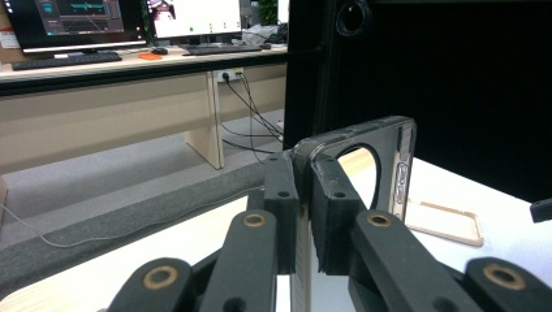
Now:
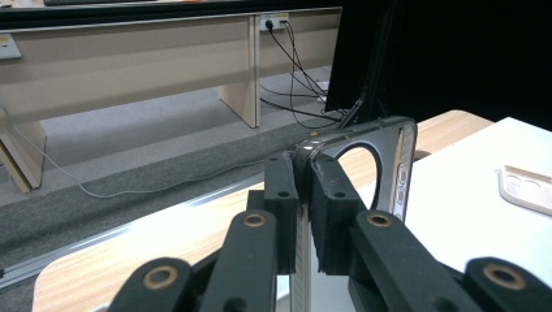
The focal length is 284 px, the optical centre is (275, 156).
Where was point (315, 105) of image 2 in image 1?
[276, 144]
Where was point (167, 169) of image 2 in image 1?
[132, 214]
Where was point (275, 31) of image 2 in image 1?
[231, 82]
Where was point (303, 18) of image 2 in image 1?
[256, 69]
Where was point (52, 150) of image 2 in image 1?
[13, 203]
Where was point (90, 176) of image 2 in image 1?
[53, 226]
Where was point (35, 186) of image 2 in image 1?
out of view
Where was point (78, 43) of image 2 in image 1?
[44, 101]
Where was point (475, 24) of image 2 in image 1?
[392, 73]
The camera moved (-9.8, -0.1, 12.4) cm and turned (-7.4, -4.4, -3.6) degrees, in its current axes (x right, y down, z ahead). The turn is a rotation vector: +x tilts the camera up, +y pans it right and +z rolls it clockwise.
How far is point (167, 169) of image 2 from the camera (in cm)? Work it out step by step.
Match in image 1: (132, 214)
Lens distortion: small
Corrected for the turn = (132, 214) rotated by (7.4, 4.4, 3.6) degrees = (158, 167)
Parallax in x = 158 - 167 = -9 px, too small to triangulate
Depth ≈ 149.2 cm
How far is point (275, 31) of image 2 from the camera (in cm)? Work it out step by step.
Match in image 1: (231, 82)
Lens distortion: small
Corrected for the turn = (231, 82) rotated by (7.4, 4.4, 3.6) degrees = (258, 40)
Parallax in x = 258 - 275 = -17 px
Pixels from centre = 258 - 275 = -17 px
Depth = (focal length × move right - pixels from centre × move ahead) / parallax = (284 × (-9.8) - (-17) × 12.4) / (-17) = (-2783.2 - (-210.8)) / (-17) = -2572.4 / (-17) = 151.3 cm
